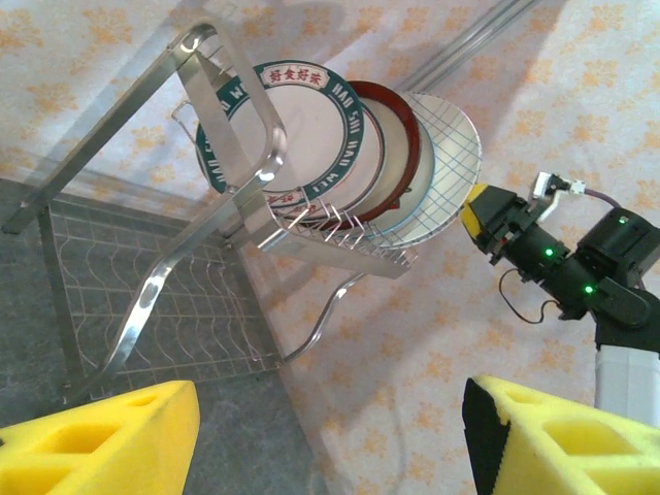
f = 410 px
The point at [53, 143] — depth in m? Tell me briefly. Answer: It's roughly 0.573 metres from the lens.
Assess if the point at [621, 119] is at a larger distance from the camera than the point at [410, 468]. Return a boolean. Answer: False
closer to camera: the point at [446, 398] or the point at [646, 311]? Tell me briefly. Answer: The closer one is the point at [646, 311].
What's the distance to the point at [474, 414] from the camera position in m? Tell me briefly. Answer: Around 0.086 metres.
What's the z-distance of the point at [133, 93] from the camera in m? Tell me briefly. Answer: 0.437 metres or so.
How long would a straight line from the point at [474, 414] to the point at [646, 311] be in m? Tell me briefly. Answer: Roughly 0.421 metres.
